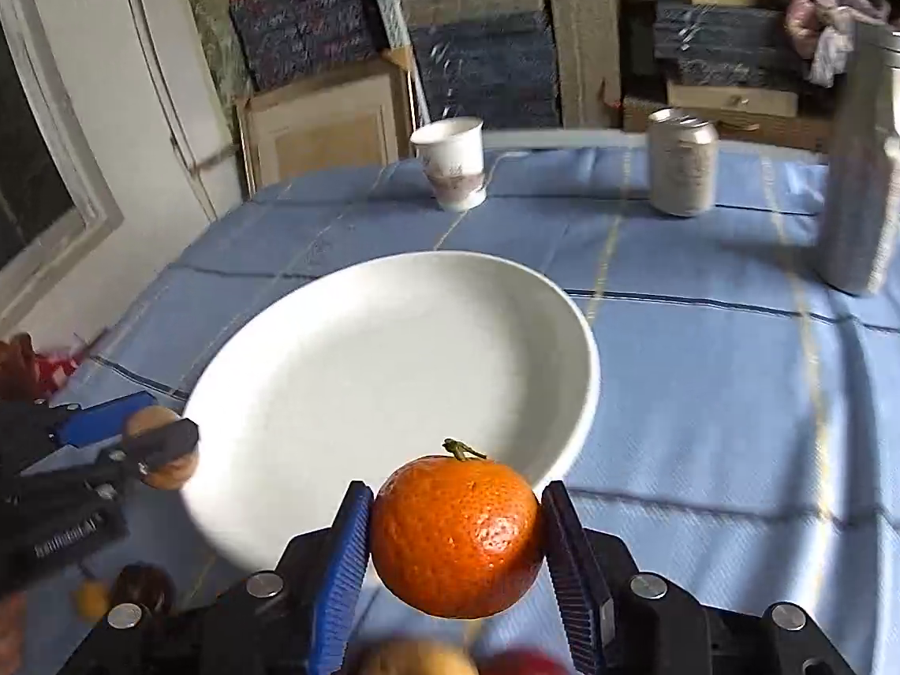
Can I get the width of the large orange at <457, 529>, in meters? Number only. 0.039
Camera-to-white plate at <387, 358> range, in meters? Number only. 0.325
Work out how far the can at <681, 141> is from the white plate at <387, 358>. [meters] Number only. 0.299
